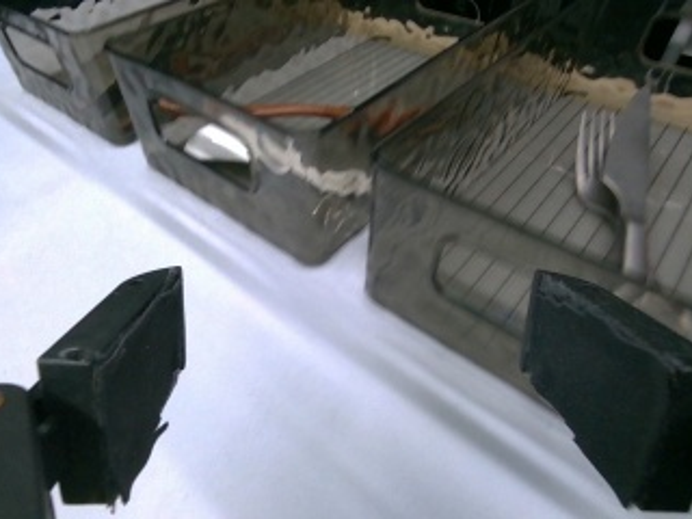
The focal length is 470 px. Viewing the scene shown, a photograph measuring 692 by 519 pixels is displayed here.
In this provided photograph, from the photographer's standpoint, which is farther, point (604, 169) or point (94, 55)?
point (604, 169)

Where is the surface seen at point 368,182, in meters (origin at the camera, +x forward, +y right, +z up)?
(0.233, 0.011, 0.038)

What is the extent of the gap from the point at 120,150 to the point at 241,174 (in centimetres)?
12.7

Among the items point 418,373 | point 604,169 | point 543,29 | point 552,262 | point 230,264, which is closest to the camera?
point 552,262

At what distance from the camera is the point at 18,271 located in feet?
0.76

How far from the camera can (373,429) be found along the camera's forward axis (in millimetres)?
178

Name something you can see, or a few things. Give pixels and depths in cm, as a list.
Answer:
- knife (636, 171): 29.0 cm
- fork (593, 163): 29.6 cm

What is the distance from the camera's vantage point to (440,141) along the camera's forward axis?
0.21m

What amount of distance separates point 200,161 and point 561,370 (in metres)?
0.21

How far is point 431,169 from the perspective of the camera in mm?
221

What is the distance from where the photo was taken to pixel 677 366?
6.6 centimetres

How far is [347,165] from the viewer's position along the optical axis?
0.21 m

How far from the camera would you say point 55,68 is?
304 mm

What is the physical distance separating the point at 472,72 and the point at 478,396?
17.5cm

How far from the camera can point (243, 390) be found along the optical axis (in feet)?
0.62

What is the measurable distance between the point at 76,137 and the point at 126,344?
316 mm

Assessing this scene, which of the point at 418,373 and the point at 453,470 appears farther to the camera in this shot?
the point at 418,373

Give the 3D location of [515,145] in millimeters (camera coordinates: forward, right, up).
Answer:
(309, 107, 72)
